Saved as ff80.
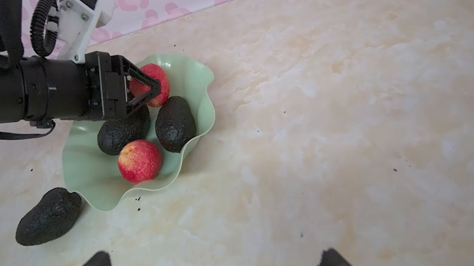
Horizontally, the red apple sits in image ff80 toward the left.
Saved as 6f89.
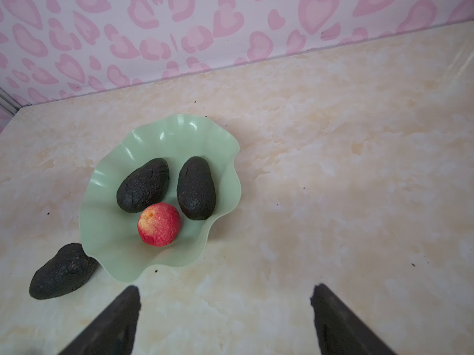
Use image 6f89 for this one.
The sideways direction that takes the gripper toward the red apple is left.
